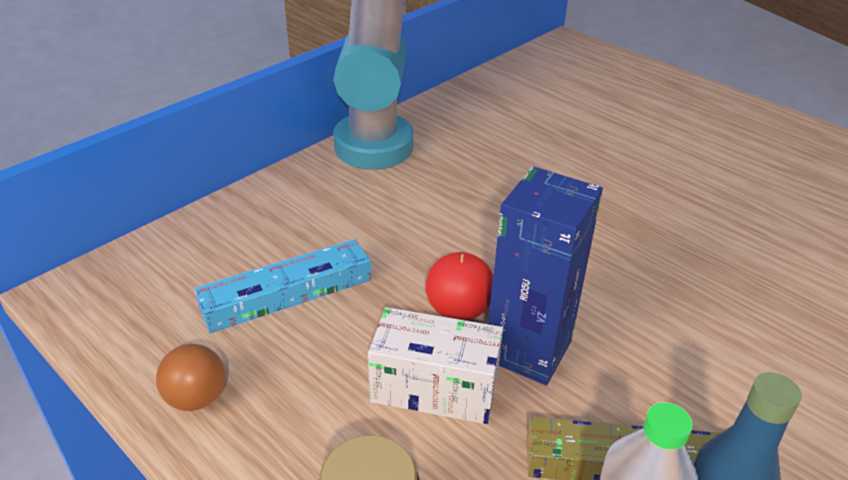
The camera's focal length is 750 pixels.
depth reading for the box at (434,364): 0.715 metres.
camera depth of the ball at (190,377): 0.720 metres.
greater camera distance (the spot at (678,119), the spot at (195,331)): The spot at (678,119).
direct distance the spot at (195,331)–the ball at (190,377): 0.134 metres.
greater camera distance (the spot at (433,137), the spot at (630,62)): The spot at (630,62).
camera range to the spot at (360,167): 1.101 metres.
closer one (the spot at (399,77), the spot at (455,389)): The spot at (455,389).
